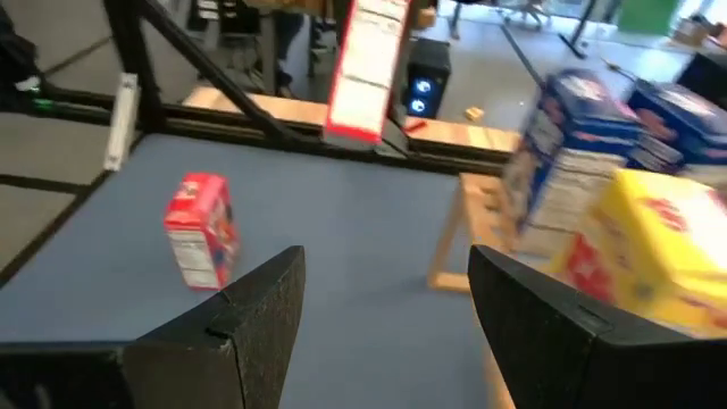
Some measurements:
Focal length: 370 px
To get the tool pointing straight at the blue box at pixel (679, 149), which way do I go and by how much? 194 millimetres right and 7 millimetres up
how far do the fingers have to go forward to get to the blue box at pixel (679, 149) 134 millimetres
